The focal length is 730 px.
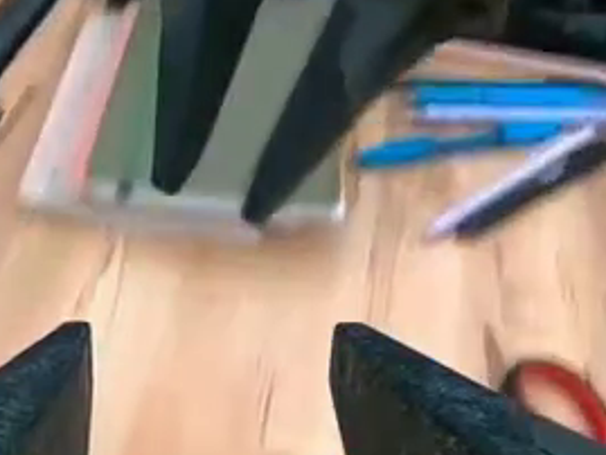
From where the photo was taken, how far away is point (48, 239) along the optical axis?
1.179 feet

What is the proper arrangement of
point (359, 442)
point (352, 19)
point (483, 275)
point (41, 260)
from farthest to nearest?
point (483, 275)
point (41, 260)
point (352, 19)
point (359, 442)

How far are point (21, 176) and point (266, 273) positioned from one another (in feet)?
0.481

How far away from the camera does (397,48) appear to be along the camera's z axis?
0.541 ft

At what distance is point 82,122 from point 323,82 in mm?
279

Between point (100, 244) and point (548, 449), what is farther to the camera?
point (100, 244)

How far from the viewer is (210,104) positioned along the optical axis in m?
0.175

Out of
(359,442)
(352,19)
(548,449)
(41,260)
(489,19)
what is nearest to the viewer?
(548,449)

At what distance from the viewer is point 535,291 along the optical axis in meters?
0.393

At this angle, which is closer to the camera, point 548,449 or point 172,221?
point 548,449

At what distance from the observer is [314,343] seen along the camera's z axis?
0.348 m

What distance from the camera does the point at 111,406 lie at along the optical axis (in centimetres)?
30.6

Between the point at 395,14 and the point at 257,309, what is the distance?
0.219 meters

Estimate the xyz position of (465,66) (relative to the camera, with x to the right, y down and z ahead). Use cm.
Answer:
(10.2, -10.6, 50.9)

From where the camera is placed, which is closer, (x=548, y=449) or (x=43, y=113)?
(x=548, y=449)

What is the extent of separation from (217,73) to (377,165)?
267 millimetres

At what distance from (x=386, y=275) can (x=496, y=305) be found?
0.177 ft

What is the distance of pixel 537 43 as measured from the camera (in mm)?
523

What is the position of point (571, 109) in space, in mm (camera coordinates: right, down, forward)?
(158, -72, 483)

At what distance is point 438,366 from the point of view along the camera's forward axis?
9.4 cm

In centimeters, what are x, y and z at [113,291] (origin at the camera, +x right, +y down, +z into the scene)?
(-9.2, 3.1, 34.6)

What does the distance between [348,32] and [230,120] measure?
0.793 ft

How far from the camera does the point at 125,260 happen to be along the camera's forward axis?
1.179 feet
